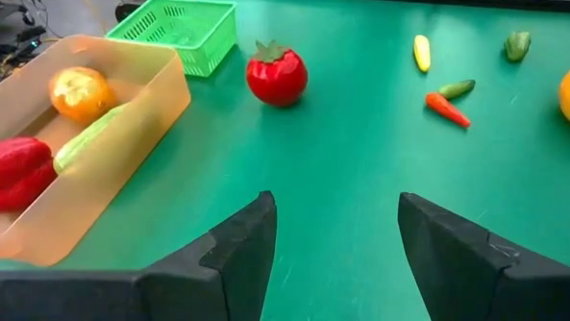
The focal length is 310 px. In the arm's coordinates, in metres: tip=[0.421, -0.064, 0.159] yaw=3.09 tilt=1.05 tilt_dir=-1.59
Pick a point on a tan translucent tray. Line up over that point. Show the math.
Tan translucent tray: pixel (41, 233)
Spot straight below the gripper: (338, 314)
Offset right in the image ≈ -0.241 m
Offset up in the image ≈ 0.057 m
Image right, in the arm's axes = (cos(yaw), sin(yaw)) = (cos(3.09), sin(3.09)) = (-0.999, 0.052)
Image up, in the arm's axes = (-sin(yaw), cos(yaw)) = (-0.052, -0.999)
Move = offset right · image right + offset up · image up = -0.241 · (-0.999, 0.052) + 0.057 · (-0.052, -0.999) = (0.238, -0.069) m
New position = tip + move = (0.421, -0.064) + (0.238, -0.069) = (0.659, -0.133) m
Distance to move = √(0.238² + (-0.069)²) = 0.248 m
Lined up before moving (within 0.02 m)? 0.248 ≥ 0.02, so no
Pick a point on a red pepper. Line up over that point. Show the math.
Red pepper: pixel (436, 101)
Spot straight below the gripper: (338, 314)
Offset right in the image ≈ 0.119 m
Offset up in the image ≈ 0.203 m
Image right, in the arm's axes = (cos(yaw), sin(yaw)) = (cos(3.09), sin(3.09)) = (-0.999, 0.052)
Image up, in the arm's axes = (-sin(yaw), cos(yaw)) = (-0.052, -0.999)
Move = offset right · image right + offset up · image up = 0.119 · (-0.999, 0.052) + 0.203 · (-0.052, -0.999) = (-0.129, -0.197) m
New position = tip + move = (0.421, -0.064) + (-0.129, -0.197) = (0.292, -0.261) m
Distance to move = √((-0.129)² + (-0.197)²) = 0.235 m
Lined up before moving (within 0.02 m)? 0.235 ≥ 0.02, so no
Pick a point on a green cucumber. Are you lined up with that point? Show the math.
Green cucumber: pixel (454, 89)
Spot straight below the gripper: (338, 314)
Offset right in the image ≈ 0.143 m
Offset up in the image ≈ 0.221 m
Image right, in the arm's axes = (cos(yaw), sin(yaw)) = (cos(3.09), sin(3.09)) = (-0.999, 0.052)
Image up, in the arm's axes = (-sin(yaw), cos(yaw)) = (-0.052, -0.999)
Move = offset right · image right + offset up · image up = 0.143 · (-0.999, 0.052) + 0.221 · (-0.052, -0.999) = (-0.154, -0.213) m
New position = tip + move = (0.421, -0.064) + (-0.154, -0.213) = (0.267, -0.277) m
Distance to move = √((-0.154)² + (-0.213)²) = 0.263 m
Lined up (within 0.02 m)? 0.263 ≥ 0.02, so no
